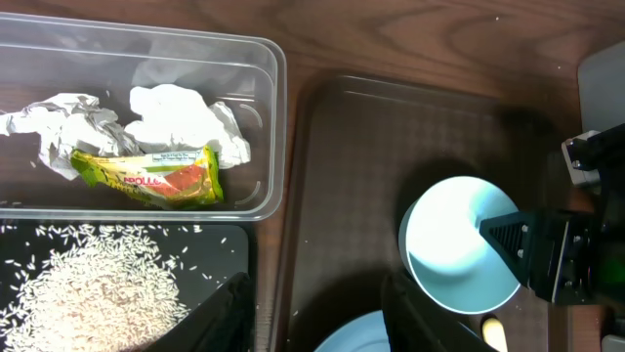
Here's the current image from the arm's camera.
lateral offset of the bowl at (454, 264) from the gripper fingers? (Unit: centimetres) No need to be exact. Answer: 14 right
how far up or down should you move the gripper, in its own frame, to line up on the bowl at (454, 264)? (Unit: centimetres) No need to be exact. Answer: 15 down
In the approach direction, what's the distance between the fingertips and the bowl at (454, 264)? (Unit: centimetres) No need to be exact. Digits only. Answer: 18
